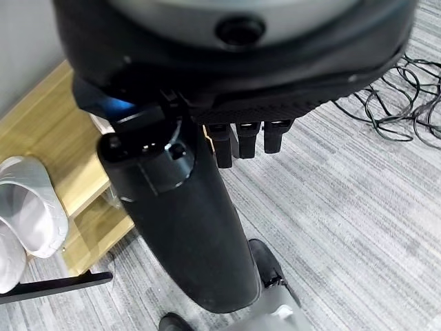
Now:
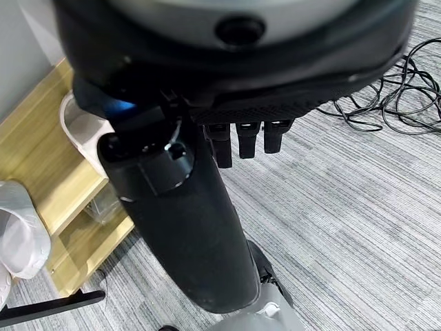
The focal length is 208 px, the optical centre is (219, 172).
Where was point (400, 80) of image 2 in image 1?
[435, 91]
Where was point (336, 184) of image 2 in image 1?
[357, 192]
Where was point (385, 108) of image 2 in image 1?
[417, 119]
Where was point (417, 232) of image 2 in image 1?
[436, 249]
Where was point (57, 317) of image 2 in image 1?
[64, 294]
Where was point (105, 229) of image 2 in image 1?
[119, 214]
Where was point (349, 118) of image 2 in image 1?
[378, 125]
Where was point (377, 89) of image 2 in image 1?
[411, 98]
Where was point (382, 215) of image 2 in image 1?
[402, 229]
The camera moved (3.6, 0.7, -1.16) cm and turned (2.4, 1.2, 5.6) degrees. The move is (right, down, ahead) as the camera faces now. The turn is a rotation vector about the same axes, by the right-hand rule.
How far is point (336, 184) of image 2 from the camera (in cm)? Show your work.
Same point in image 1: (357, 192)
Lens distortion: small
With the camera's turn undone = (357, 192) rotated by (-2.4, -1.2, -5.6) degrees = (353, 187)
Disparity in x = 353 − 336 = 17 px
Pixels from centre = 353 − 219 = 134 px
Depth = (focal length × move right − pixels from centre × move ahead) ÷ disparity = (208 × 3.6 − 134 × (-1.16)) ÷ 17 = (748.8 − (-155.44)) ÷ 17 = 904.24 ÷ 17 = 53.2 cm
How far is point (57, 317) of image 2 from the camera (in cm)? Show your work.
Same point in image 1: (64, 294)
Lens distortion: small
With the camera's turn undone = (64, 294) rotated by (-2.4, -1.2, -5.6) degrees = (66, 324)
Disparity in x = 66 − 57 = 9 px, too small to triangulate
Depth ≈ 60.4 cm
